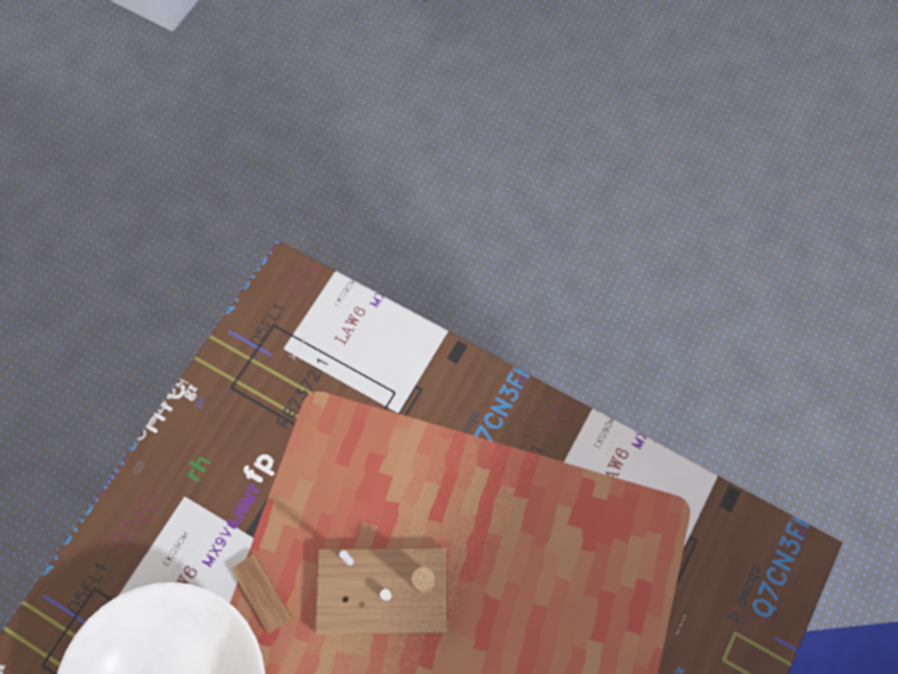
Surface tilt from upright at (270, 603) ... 89 deg
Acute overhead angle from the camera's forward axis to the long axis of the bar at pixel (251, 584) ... 34 deg
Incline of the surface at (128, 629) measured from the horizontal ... 43 deg
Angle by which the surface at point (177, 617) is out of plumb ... 51 deg
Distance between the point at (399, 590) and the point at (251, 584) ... 140 millimeters
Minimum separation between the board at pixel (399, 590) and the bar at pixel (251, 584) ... 24 millimeters
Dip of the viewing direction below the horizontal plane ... 70 deg
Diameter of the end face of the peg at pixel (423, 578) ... 20 millimeters
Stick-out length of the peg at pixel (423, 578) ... 41 millimeters
